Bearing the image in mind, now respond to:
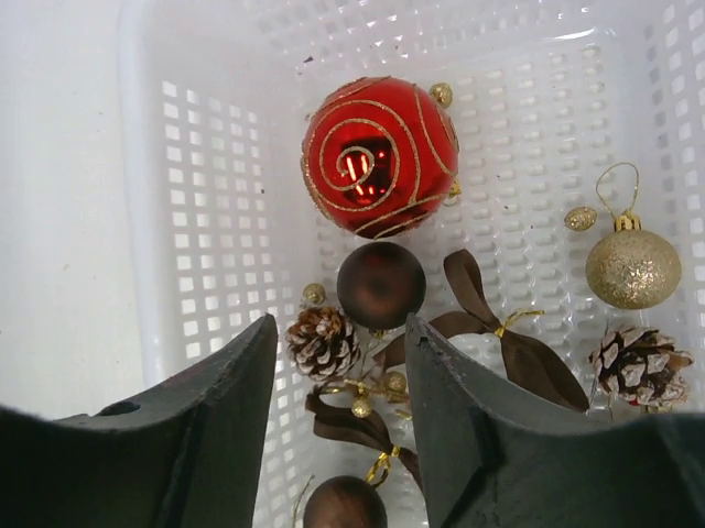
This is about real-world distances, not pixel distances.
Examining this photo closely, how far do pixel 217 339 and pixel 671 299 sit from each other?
232 mm

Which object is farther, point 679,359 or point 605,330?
point 605,330

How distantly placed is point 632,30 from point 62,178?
15.94 inches

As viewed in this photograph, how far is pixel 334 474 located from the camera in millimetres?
277

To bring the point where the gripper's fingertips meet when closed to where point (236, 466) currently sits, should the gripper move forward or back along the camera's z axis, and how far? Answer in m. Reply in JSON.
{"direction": "back", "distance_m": 0.060}

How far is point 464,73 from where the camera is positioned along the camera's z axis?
0.818ft

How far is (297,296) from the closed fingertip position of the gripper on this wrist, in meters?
0.131

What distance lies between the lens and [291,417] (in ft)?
0.896

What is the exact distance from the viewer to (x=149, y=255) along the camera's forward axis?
0.194 meters

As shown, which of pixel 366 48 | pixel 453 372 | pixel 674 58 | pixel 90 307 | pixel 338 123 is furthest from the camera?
pixel 90 307

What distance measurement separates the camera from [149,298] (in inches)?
7.59

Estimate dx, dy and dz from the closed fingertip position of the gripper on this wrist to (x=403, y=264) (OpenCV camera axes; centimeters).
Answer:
(3.0, -2.2, 7.5)

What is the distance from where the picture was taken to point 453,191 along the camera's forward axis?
24.7 centimetres

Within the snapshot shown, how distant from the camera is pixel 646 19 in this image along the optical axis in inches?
8.69

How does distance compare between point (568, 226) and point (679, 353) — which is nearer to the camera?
point (679, 353)

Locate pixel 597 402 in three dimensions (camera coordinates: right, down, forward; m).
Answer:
(0.131, 0.072, 0.228)

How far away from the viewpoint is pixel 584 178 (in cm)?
23.1

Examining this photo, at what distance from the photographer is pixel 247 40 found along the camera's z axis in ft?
0.788

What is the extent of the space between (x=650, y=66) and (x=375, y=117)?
0.153 metres

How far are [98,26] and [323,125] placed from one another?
25.6 cm

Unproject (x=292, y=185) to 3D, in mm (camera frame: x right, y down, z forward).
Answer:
(-39, -54, 281)

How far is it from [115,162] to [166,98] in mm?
158

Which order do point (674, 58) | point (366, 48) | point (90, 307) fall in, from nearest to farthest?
point (674, 58)
point (366, 48)
point (90, 307)

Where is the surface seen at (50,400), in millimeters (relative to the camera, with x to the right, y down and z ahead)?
(-251, 111, 355)

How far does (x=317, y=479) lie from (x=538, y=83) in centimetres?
27.5

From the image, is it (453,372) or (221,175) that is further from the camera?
(221,175)

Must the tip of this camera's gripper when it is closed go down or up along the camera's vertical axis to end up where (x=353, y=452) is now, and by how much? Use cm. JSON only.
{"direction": "down", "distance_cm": 9.7}
